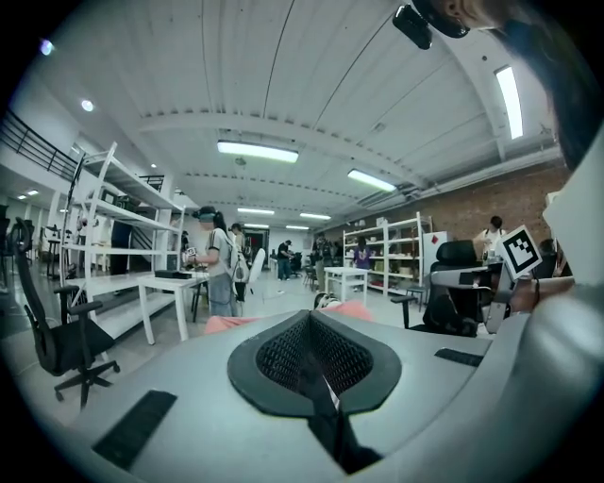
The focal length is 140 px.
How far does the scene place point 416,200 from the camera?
3.285 m

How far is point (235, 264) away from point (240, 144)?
1675mm

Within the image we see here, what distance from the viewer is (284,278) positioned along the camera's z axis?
538.1cm

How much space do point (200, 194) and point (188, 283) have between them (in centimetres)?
423.8

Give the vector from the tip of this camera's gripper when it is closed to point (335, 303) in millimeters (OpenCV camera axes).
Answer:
(432, 850, 1817)

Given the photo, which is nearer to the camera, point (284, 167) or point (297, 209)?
point (284, 167)

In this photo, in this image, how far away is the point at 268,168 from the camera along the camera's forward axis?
9.740 feet

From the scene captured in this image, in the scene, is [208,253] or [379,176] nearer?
[208,253]

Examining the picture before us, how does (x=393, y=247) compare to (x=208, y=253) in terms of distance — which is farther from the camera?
(x=393, y=247)

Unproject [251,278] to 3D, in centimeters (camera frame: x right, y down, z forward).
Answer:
(-55.4, 40.0, 141.0)

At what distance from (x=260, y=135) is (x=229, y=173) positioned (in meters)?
1.569

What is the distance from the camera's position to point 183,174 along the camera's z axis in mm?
2847

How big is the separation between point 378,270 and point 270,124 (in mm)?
4171

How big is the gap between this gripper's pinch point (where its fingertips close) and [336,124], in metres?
2.440

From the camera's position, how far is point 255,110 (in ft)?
4.855

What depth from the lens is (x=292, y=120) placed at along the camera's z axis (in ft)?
5.528

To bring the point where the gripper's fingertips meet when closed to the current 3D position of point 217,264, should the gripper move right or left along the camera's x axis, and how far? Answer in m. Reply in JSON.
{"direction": "left", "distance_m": 0.860}

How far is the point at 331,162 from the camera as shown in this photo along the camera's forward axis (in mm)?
2700

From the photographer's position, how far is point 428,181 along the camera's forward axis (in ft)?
9.435

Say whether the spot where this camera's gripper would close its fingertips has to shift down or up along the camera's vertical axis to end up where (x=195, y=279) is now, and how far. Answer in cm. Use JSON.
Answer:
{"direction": "down", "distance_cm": 40.7}

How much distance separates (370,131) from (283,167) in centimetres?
187.7

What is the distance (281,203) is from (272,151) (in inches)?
125.82

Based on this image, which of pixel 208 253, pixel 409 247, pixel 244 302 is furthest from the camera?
pixel 409 247

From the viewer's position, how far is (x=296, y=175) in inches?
129.09

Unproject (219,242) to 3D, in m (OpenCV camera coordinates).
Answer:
(-0.821, 0.023, 1.256)

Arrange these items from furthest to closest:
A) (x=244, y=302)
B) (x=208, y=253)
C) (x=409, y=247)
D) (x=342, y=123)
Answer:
1. (x=409, y=247)
2. (x=244, y=302)
3. (x=342, y=123)
4. (x=208, y=253)

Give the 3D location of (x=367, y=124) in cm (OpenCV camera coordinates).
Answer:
(91.7, -170.7, 164.5)
